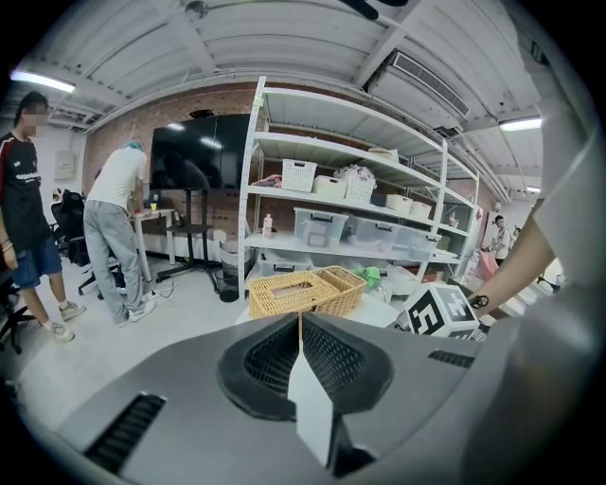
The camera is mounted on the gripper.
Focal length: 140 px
The photo places the spot at pixel column 274, row 192 at a depth of 3.4 feet.
The depth at the spot at pixel column 272, row 254 is 4.8 feet.
The camera is separated from the spot at pixel column 263, row 308 by 0.8 feet.
In camera coordinates, the spot at pixel column 422, row 256 has a depth of 4.0 feet.
The depth of the spot at pixel column 213, row 290 is 4.4 feet.
From where the picture was taken, the spot at pixel column 401, row 297 is about 5.2 feet away.
